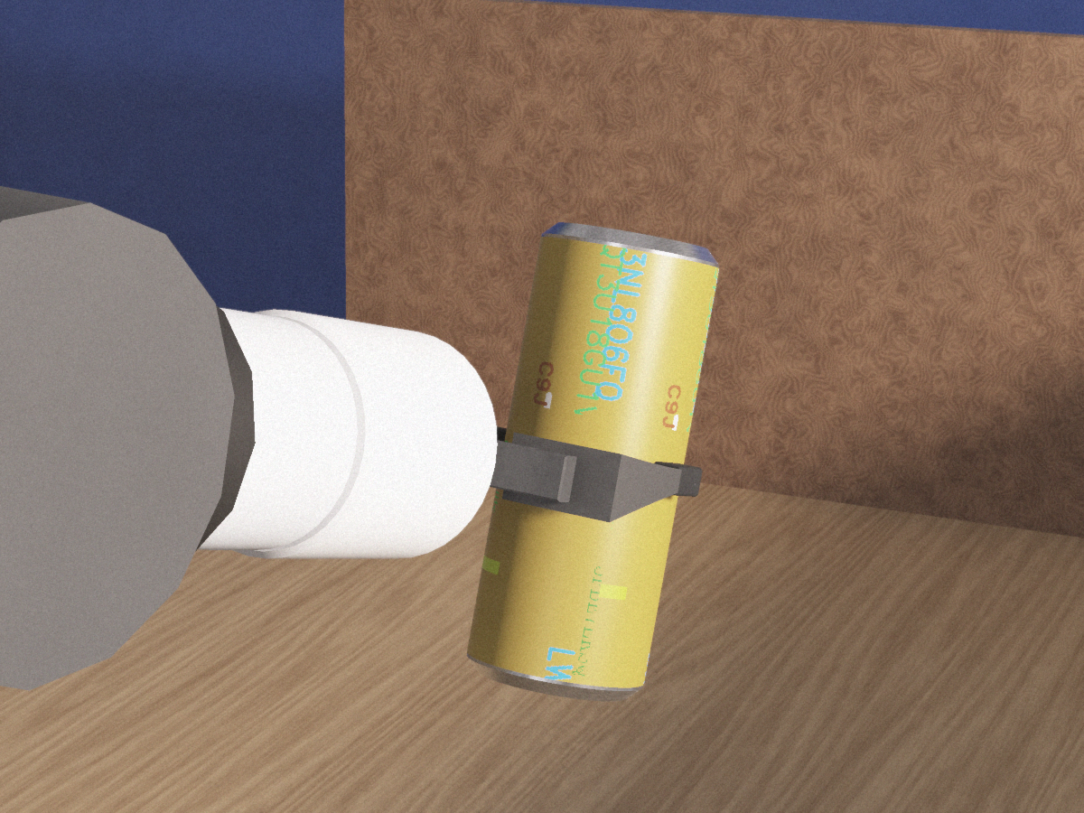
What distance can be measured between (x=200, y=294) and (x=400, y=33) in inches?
59.33

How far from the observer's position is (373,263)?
6.430 ft

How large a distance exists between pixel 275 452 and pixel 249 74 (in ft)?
10.661

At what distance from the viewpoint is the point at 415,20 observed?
1888mm

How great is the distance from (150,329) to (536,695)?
1067mm

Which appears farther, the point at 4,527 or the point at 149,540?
the point at 149,540

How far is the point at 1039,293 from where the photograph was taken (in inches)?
68.39

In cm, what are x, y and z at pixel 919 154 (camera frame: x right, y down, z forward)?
(28.7, -19.2, 174.7)

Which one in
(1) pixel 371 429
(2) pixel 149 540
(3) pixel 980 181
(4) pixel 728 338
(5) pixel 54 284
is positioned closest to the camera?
(5) pixel 54 284

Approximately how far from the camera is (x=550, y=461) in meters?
0.561

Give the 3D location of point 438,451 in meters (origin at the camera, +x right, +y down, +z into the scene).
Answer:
(-0.024, 0.011, 0.542)

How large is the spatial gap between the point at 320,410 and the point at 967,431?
133.9 centimetres

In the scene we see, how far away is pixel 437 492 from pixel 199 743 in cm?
86.7

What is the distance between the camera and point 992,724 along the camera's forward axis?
56.09 inches

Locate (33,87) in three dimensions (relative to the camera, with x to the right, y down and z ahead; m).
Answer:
(-0.839, -0.527, 3.788)

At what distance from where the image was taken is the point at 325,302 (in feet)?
12.231

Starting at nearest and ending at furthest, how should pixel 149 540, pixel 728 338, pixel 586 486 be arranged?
pixel 149 540
pixel 586 486
pixel 728 338

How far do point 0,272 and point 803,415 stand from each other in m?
1.488

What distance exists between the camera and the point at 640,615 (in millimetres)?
661

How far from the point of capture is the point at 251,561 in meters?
1.686

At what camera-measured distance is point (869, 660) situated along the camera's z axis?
59.89 inches
